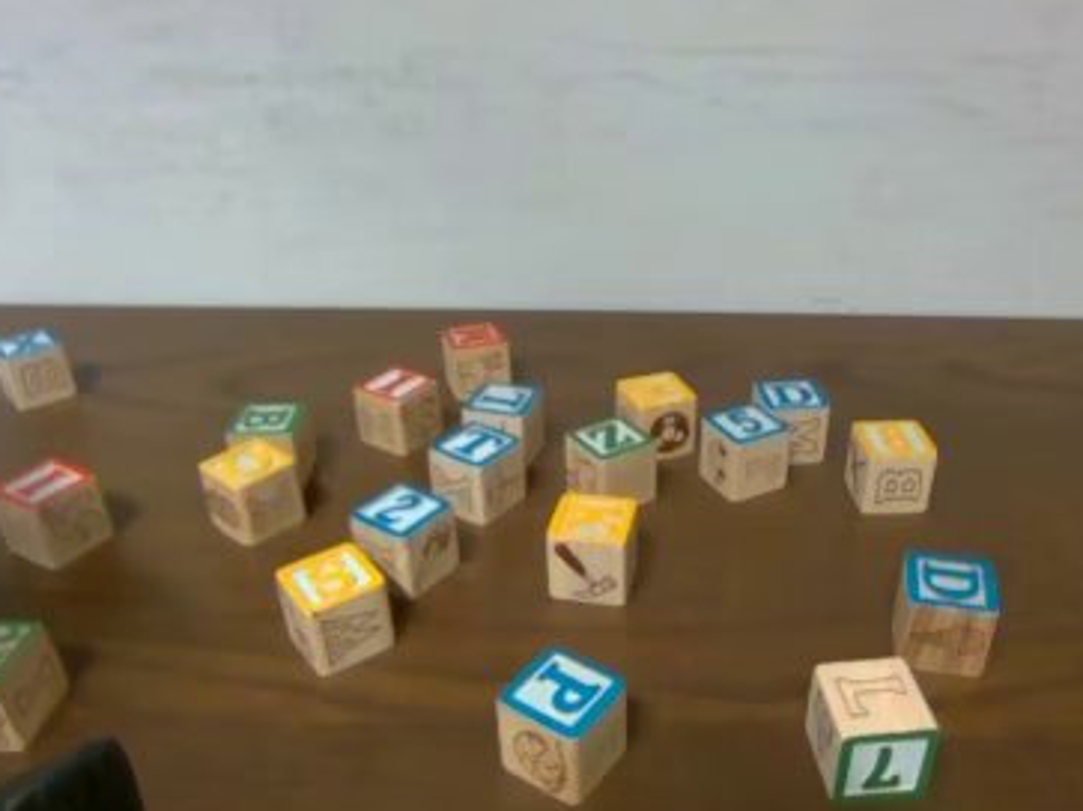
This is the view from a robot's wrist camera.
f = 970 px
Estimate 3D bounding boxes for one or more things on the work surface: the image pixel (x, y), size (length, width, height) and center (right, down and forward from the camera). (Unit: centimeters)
- wooden alphabet block: [872, 729], [3.0, 2.9, 3.2], [9.9, 10.1, 28.3] cm
- wooden alphabet block: [562, 723], [3.1, 2.9, 3.1], [0.8, 10.0, 29.2] cm

